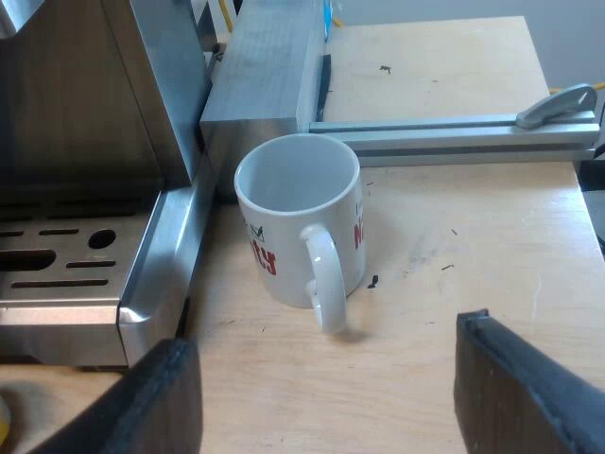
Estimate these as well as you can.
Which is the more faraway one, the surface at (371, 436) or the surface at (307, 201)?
The surface at (307, 201).
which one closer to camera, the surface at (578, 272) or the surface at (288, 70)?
The surface at (578, 272).
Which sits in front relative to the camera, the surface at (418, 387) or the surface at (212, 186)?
The surface at (418, 387).
